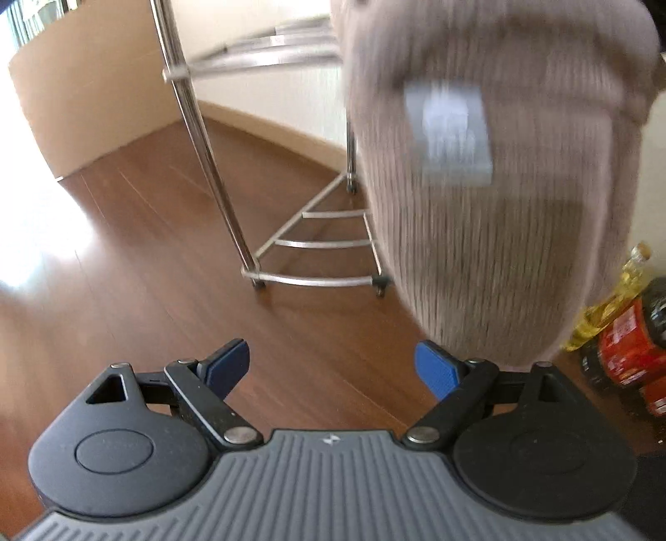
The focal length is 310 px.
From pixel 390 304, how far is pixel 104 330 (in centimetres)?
72.8

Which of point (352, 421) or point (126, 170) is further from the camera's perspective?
point (126, 170)

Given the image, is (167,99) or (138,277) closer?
(138,277)

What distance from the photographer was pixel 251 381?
572 millimetres

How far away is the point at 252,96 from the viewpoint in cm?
87.9

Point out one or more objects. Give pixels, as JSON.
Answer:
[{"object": "rack", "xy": [216, 179]}]

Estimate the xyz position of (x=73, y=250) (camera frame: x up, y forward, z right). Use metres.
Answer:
(0.071, 0.795, -0.917)

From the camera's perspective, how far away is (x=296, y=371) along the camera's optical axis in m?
0.588

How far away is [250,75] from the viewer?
0.805m

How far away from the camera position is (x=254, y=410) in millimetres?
537

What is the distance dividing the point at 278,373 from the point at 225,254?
348mm

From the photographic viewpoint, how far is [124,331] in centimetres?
62.7

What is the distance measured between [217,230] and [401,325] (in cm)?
54.7

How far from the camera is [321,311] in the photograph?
0.660m

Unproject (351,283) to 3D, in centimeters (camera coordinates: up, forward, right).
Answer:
(-2.7, 66.5, 4.3)

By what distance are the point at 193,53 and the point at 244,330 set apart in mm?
1056

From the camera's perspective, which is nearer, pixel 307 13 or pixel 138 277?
pixel 307 13

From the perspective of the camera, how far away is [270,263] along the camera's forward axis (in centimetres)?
73.4
